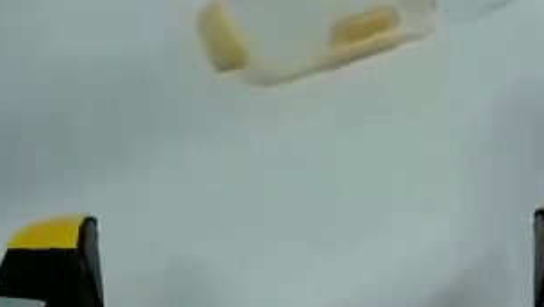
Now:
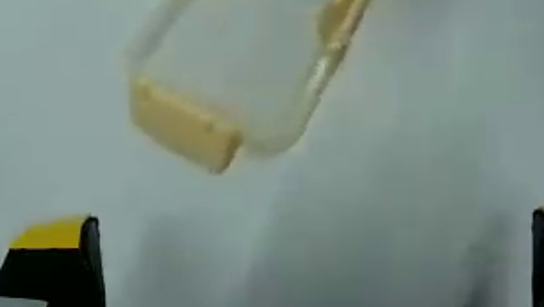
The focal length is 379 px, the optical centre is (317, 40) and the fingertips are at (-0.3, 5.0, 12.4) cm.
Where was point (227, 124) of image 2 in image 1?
[245, 49]
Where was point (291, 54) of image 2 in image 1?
[311, 43]
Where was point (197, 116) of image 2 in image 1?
[233, 33]
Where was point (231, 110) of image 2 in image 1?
[253, 46]
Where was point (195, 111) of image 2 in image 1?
[234, 31]
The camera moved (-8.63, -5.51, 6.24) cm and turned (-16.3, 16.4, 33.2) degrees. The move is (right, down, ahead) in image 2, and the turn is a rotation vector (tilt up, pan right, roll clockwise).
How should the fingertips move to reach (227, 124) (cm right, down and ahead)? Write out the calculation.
In image 1: (245, 49)
Lens distortion: small
With the camera's turn undone = (245, 49) rotated by (16.3, -16.4, -33.2) degrees = (113, 17)
Disparity in x = 113 − 227 = -114 px
Pixels from centre = 113 − 317 = -204 px
Depth = (focal length × move right − pixels from centre × move ahead) / disparity = (379 × (-8.63) − (-204) × 6.24) / (-114) = (-3270.77 − (-1272.96)) / (-114) = -1997.81 / (-114) = 17.5 cm
Right of the camera ≈ -4.3 cm
Down from the camera ≈ 4.0 cm
From the fingertips = (right, down, depth) − fingertips = (-4.3, 4.0, 17.5) − (-0.3, 5.0, 12.4) = (-4.0, -1.0, 5.1) cm
If I closed now, would that point be between the fingertips? no
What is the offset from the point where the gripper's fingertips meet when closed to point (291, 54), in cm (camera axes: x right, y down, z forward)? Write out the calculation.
In image 1: (311, 43)
Lens distortion: small
With the camera's turn undone = (311, 43) rotated by (16.3, -16.4, -33.2) degrees = (173, -28)
Disparity in x = 173 − 291 = -118 px
Pixels from centre = 173 − 317 = -144 px
Depth = (focal length × move right − pixels from centre × move ahead) / disparity = (379 × (-8.63) − (-144) × 6.24) / (-118) = (-3270.77 − (-898.56)) / (-118) = -2372.21 / (-118) = 20.1 cm
Right of the camera = (x − centre x) × depth / focal length = (291 − 317) × 20.1 / 379 = -1.4 cm
Down from the camera = (y − centre y) × depth / focal length = (54 − 40) × 20.1 / 379 = 0.7 cm
From the fingertips = (right, down, depth) − fingertips = (-1.4, 0.7, 20.1) − (-0.3, 5.0, 12.4) = (-1.1, -4.3, 7.7) cm
If I closed now, would that point be between the fingertips? no
